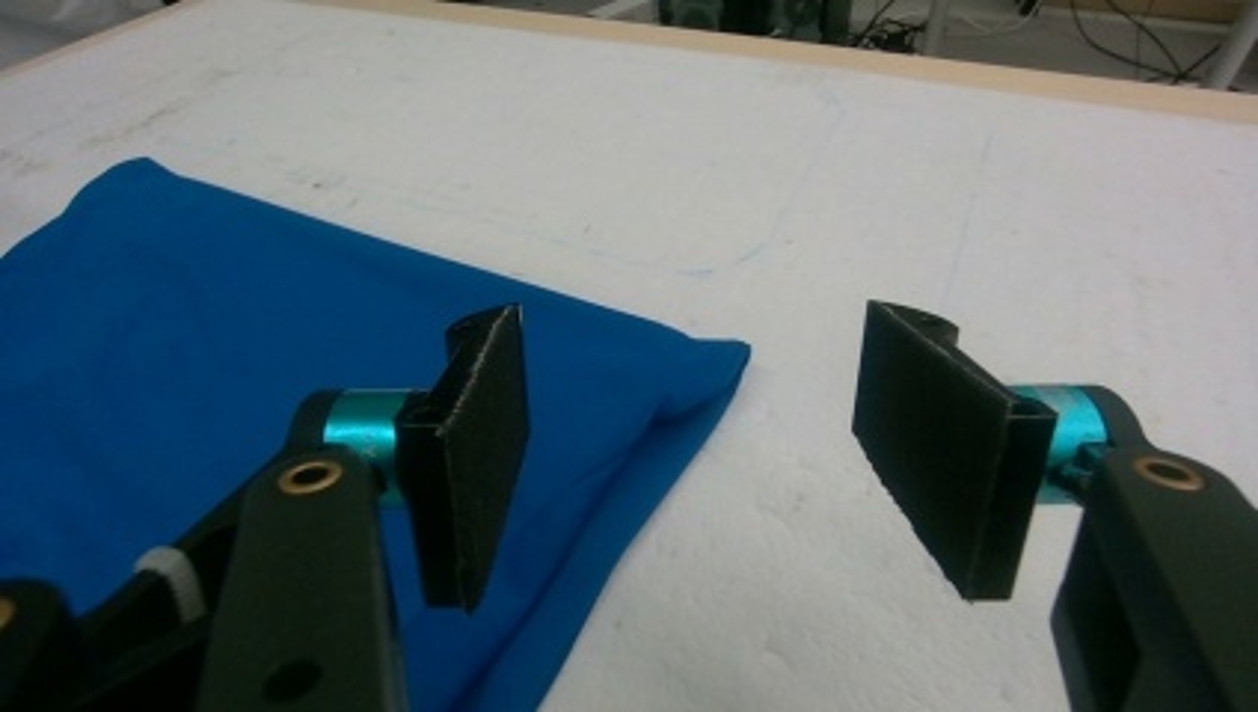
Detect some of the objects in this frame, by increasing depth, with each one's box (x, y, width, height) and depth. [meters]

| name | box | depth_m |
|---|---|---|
| blue cloth | [0, 160, 751, 552] | 0.259 |
| black cable | [863, 18, 63, 35] | 1.792 |

